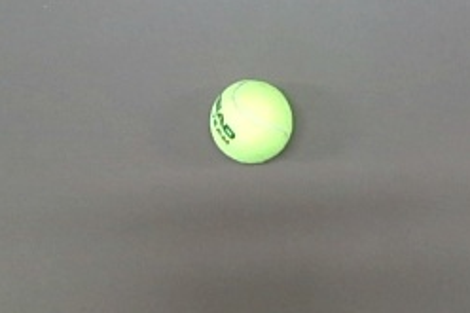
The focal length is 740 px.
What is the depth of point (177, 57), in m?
0.623
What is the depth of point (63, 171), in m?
0.633
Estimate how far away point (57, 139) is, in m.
0.631
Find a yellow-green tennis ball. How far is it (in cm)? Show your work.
Pixel: (253, 114)
Edges: (252, 80), (252, 162)
Span in pixels = 162 - 80 = 82 px
Actual span ≈ 6.4 cm
Depth = focal length · actual span / span in pixels = 740 · 6.4 / 82 = 57.8 cm
